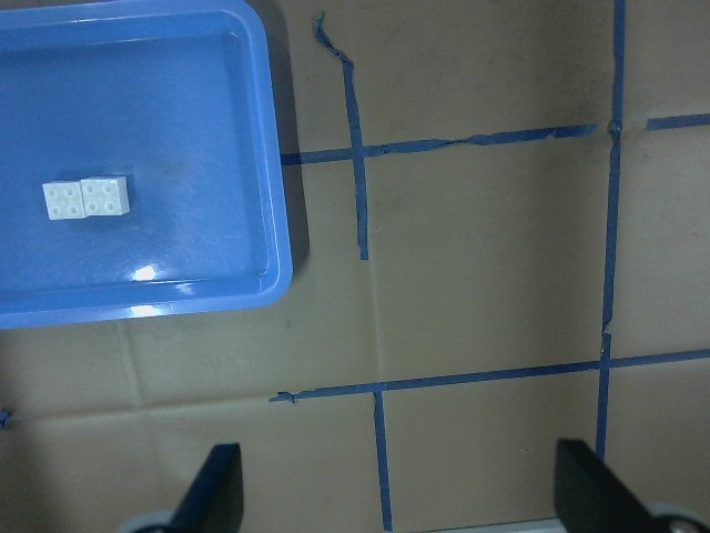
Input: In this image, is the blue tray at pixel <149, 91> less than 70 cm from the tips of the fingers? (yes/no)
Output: Yes
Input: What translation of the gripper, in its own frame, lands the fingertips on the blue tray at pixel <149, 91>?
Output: Left 19.5 cm; up 18.3 cm; forward 30.5 cm
